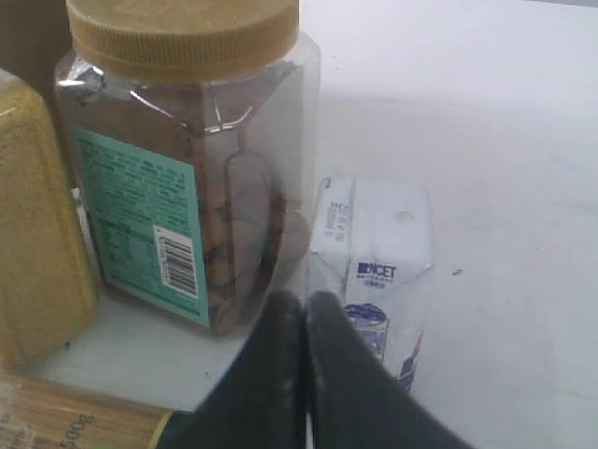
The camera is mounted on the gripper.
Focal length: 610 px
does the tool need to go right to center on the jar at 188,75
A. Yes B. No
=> B
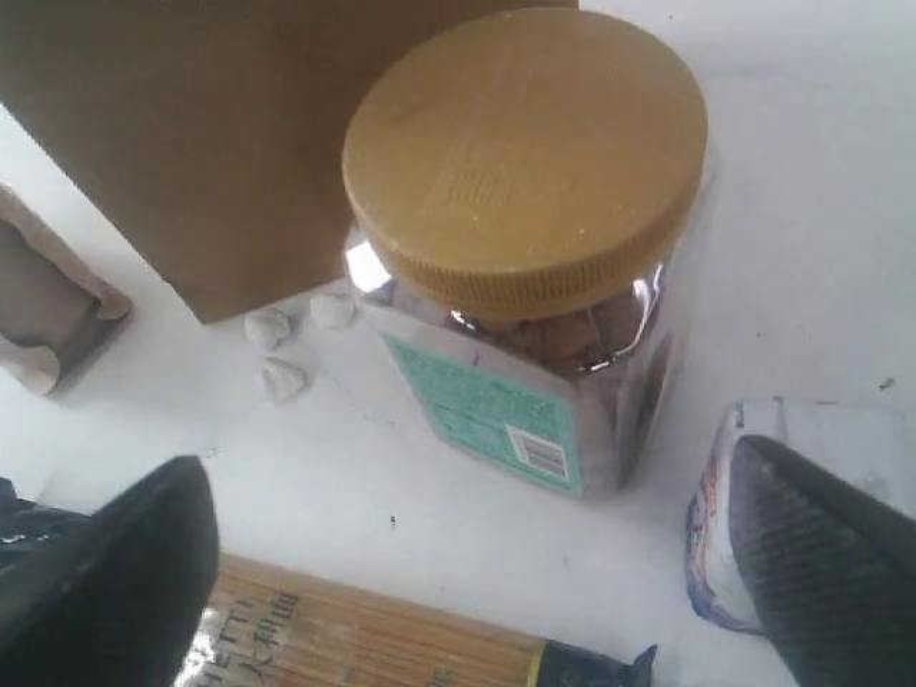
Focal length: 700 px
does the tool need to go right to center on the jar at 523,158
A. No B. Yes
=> B
